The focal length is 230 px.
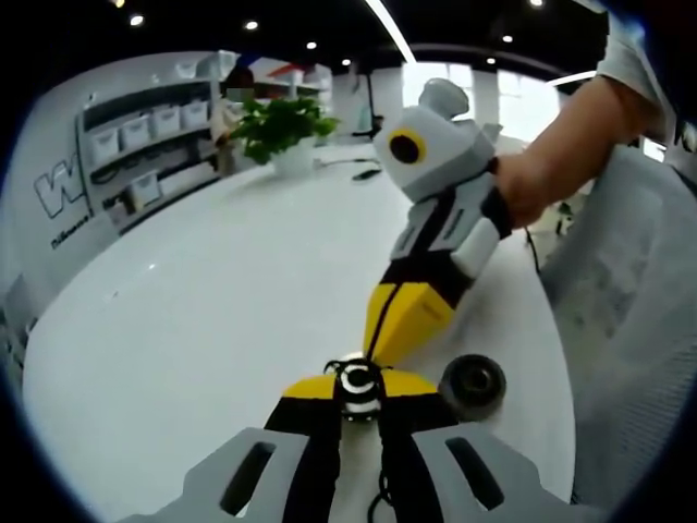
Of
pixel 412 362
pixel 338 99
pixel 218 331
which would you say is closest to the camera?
pixel 412 362

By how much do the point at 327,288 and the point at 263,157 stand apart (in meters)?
0.619

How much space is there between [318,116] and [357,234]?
0.541 metres

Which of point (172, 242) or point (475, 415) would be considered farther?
point (172, 242)

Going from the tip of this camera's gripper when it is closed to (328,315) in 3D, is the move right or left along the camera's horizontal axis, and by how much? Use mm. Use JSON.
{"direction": "left", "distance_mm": 25}

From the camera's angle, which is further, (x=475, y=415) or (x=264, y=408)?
(x=264, y=408)

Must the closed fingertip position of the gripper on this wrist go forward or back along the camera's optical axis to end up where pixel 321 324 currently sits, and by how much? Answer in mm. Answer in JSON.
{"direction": "forward", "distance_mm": 68}

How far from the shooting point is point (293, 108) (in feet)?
1.869

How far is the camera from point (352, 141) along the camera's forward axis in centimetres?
185.4

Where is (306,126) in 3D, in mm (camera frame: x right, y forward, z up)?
(-144, 595, 421)

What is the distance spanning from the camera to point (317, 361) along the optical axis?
0.153 metres

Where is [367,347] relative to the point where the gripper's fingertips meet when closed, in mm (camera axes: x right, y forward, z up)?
(4, 10, 13)

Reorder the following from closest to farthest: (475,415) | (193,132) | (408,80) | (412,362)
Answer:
(475,415) < (412,362) < (193,132) < (408,80)

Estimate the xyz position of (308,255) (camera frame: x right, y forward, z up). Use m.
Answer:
(-0.055, 0.274, 0.014)

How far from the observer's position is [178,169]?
178.0 cm

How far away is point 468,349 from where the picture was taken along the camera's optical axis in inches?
5.80

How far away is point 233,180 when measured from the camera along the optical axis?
932 millimetres

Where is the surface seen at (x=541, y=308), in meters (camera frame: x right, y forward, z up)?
(0.177, 0.164, -0.040)

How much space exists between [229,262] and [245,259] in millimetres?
27

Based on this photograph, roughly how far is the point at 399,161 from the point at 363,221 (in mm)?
191

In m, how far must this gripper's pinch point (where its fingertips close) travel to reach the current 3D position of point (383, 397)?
0.035

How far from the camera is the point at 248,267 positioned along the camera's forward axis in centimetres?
26.6

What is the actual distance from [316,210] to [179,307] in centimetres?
27.9

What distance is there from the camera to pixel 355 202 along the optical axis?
1.389 feet

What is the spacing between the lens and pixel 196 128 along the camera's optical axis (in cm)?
147.4

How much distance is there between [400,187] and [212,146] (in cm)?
283.3

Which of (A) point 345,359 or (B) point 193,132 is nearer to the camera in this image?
(A) point 345,359
